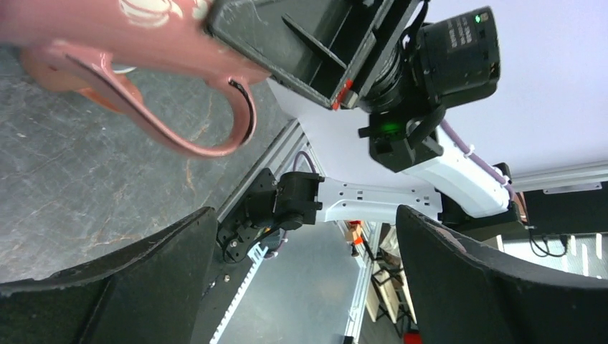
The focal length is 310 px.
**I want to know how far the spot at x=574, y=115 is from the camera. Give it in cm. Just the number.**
60.6

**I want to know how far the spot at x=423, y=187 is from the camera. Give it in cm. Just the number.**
49.3

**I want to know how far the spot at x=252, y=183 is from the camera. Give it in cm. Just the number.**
59.1

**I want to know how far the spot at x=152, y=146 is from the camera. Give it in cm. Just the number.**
42.8

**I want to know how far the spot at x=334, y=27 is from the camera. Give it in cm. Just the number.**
16.9

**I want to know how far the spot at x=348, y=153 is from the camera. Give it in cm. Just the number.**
81.2

